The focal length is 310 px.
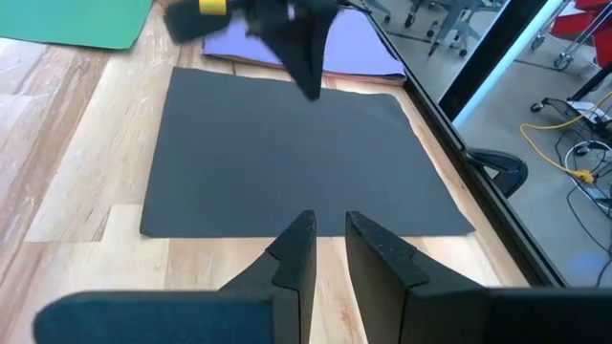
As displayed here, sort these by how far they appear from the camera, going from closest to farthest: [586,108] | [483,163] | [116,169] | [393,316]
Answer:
[393,316] < [116,169] < [483,163] < [586,108]

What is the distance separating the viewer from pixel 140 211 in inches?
9.30

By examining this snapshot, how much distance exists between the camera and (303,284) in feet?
0.21

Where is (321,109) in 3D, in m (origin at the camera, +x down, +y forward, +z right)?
(-0.081, 0.389, 0.021)

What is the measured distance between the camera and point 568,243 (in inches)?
62.89

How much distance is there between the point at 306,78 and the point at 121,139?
172 millimetres

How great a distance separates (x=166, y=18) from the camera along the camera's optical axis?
7.83 inches

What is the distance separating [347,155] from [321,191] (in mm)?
66

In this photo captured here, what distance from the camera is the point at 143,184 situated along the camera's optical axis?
252 millimetres

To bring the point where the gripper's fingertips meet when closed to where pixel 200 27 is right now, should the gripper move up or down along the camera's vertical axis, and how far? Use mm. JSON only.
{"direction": "up", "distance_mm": 117}

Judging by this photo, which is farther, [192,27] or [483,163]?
[483,163]

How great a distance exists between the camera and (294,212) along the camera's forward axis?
27.3cm

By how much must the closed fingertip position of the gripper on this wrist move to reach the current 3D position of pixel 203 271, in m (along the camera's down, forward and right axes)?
(0.050, 0.109, -0.082)

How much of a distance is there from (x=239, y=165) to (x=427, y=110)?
0.29 metres

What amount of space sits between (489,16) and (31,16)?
3.83 meters

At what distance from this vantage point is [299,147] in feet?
1.08

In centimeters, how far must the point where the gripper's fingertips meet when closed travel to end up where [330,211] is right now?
17.6

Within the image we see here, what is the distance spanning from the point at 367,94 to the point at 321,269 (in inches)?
11.25

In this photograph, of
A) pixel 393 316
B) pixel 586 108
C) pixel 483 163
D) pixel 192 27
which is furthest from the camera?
pixel 586 108

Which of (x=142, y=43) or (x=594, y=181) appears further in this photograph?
(x=594, y=181)

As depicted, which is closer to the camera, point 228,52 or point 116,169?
point 116,169

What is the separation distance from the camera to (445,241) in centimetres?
29.7

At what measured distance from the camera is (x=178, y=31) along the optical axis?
203 mm

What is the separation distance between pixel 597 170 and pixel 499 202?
252.7cm

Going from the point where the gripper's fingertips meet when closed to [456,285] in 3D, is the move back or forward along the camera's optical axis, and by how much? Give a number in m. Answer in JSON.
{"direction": "back", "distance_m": 0.049}

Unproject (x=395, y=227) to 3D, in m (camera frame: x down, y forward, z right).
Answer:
(0.050, 0.291, 0.085)

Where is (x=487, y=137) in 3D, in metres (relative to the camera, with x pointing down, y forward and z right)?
(-0.249, 2.083, 1.226)
